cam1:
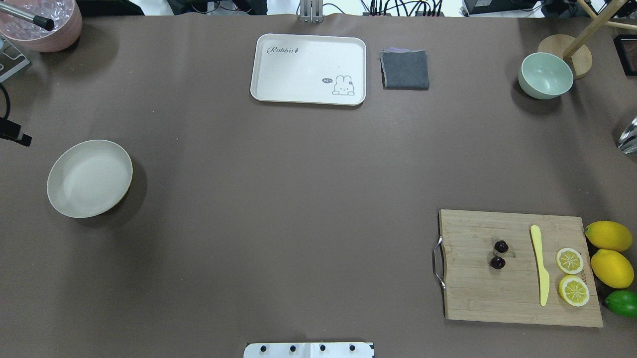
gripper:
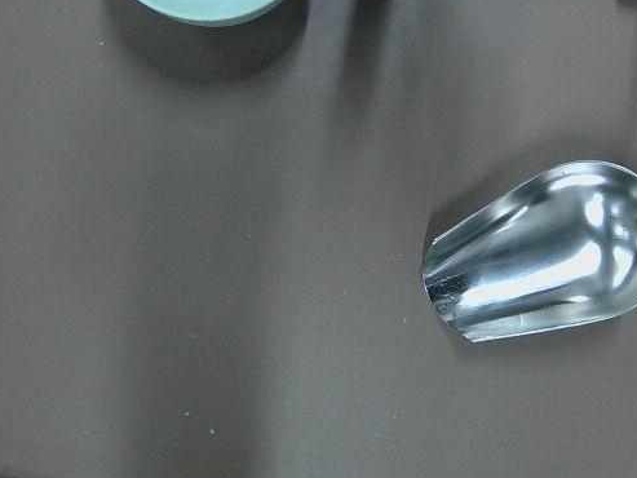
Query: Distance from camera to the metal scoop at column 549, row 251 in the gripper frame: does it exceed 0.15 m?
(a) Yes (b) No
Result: a
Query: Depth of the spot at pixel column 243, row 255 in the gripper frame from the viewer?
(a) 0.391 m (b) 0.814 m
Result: a
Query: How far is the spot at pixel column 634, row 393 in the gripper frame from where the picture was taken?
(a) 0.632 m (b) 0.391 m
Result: b
